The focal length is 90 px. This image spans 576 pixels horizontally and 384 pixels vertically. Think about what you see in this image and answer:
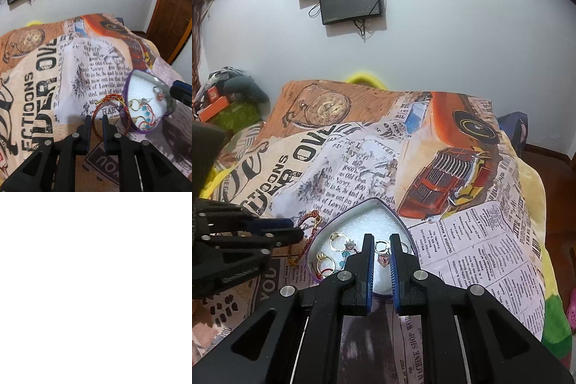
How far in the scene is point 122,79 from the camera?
155 mm

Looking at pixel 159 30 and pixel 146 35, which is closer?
pixel 159 30

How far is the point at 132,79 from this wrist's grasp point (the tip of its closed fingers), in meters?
0.085

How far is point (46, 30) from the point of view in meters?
0.266

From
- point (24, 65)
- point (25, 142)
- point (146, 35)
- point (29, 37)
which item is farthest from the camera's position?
point (146, 35)

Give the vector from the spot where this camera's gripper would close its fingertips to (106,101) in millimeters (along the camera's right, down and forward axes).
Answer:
(14, -26, 3)

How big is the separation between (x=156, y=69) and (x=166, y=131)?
0.479 feet

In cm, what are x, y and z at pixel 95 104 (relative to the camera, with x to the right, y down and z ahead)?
(-0.2, 1.3, 13.5)

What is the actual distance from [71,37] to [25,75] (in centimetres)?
12.7

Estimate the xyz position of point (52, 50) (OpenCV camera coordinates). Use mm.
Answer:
(-88, -90, 150)

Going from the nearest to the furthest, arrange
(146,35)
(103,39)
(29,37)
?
(103,39)
(29,37)
(146,35)

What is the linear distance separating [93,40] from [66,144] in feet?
0.609

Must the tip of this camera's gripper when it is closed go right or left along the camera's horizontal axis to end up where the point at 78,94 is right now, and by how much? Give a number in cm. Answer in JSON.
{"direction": "left", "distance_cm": 2.6}

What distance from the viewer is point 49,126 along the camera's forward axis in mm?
102

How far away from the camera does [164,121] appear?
12.8 cm

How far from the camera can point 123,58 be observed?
16.7 cm

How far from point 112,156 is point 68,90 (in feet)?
0.365

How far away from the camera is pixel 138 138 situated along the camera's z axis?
0.120 metres

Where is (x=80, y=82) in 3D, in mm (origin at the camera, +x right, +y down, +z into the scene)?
(-23, -20, 131)

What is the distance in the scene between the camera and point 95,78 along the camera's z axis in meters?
0.145

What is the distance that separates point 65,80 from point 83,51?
65 millimetres

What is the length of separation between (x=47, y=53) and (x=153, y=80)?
203 millimetres

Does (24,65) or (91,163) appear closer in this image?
(91,163)

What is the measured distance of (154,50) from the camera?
0.327 metres

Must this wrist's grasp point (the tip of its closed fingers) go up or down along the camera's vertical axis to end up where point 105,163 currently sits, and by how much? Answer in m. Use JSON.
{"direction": "down", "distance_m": 0.060}

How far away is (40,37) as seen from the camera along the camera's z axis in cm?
25.3

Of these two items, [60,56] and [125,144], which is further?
[60,56]
